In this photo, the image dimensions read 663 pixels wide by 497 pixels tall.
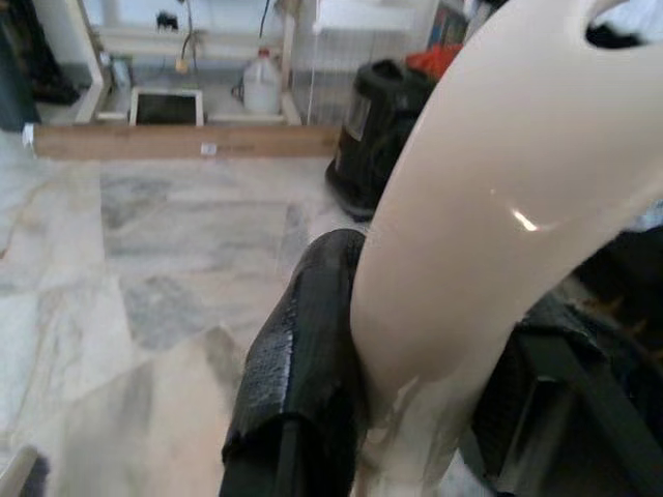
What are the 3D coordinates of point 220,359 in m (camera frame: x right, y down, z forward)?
(-0.235, 0.246, 0.875)

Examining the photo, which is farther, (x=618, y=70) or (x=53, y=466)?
(x=53, y=466)

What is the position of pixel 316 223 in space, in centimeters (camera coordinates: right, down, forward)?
(-4.7, -5.7, 123.4)

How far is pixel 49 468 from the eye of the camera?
2.286ft

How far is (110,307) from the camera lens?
36.74 inches

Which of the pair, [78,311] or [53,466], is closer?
[53,466]

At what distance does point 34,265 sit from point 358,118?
2.919ft

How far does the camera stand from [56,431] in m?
0.739

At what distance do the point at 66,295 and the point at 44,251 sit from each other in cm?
17.0

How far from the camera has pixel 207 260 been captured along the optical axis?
1.070 metres

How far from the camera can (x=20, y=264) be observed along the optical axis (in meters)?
0.985

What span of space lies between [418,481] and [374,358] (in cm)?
3.6

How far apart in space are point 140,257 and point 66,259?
167 mm

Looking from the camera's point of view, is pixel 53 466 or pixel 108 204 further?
pixel 108 204

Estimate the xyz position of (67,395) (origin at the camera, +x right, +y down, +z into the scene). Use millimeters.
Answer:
(-500, 289, 787)

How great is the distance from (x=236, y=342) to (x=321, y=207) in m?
0.530

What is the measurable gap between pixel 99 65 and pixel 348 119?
38.86 inches

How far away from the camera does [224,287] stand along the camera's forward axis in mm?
1014

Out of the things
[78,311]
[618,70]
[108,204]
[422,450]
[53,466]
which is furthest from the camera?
[108,204]

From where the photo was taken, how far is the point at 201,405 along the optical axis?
803 millimetres

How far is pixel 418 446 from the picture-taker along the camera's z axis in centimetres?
7.1

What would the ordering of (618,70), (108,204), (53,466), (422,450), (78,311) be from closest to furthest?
(618,70) → (422,450) → (53,466) → (78,311) → (108,204)

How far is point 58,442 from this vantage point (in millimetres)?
727
